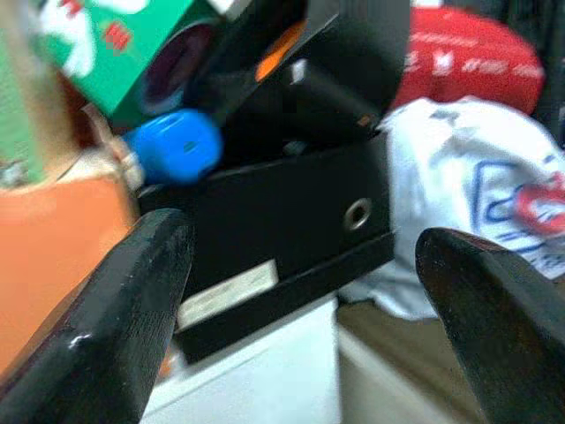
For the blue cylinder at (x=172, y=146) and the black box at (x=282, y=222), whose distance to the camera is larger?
The black box.
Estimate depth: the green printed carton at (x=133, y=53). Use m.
0.269 metres.
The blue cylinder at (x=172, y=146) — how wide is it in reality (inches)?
1.9 inches.
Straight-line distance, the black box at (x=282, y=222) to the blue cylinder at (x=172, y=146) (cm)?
10.2 centimetres.
